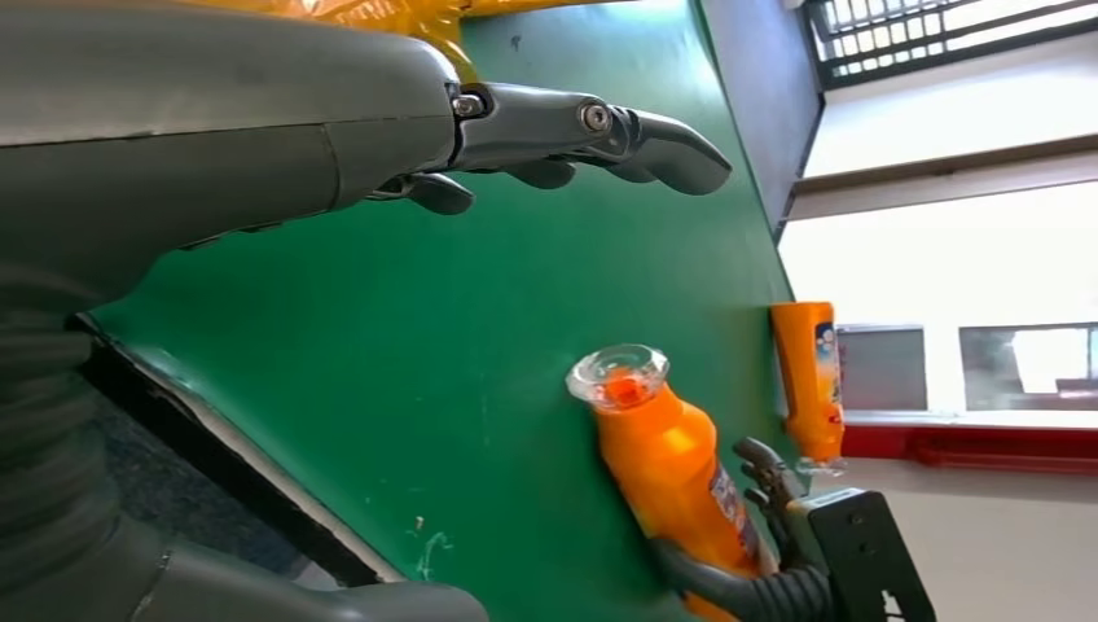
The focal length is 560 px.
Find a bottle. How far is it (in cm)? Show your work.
Pixel: (802, 320)
Edges: (800, 302), (823, 473)
Size in the image = √((823 − 800)² + (473 − 302)²) = 173 px
Physical size ≈ 18.1 cm
Depth = focal length × physical size ÷ size in the image = 560 × 18.1 ÷ 173 = 58.6 cm
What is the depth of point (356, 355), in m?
0.22
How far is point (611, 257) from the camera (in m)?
0.37
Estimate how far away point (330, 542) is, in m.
0.21
